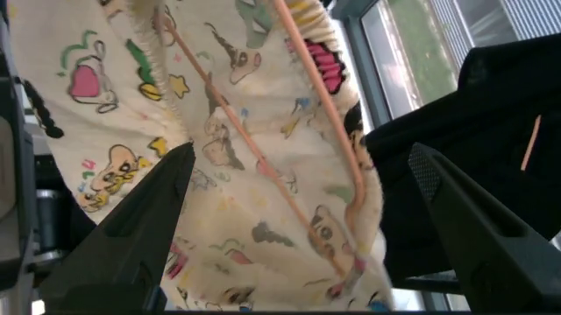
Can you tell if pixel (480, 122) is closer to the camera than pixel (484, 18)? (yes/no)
yes
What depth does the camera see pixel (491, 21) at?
1.179 metres
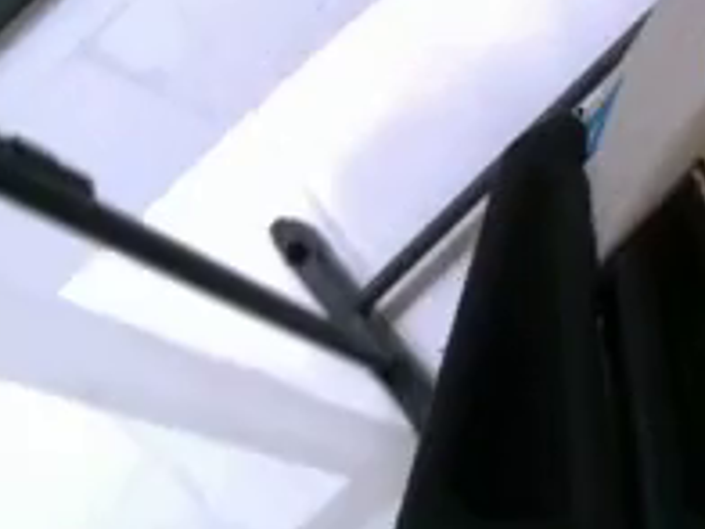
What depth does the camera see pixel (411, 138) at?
1.290 metres
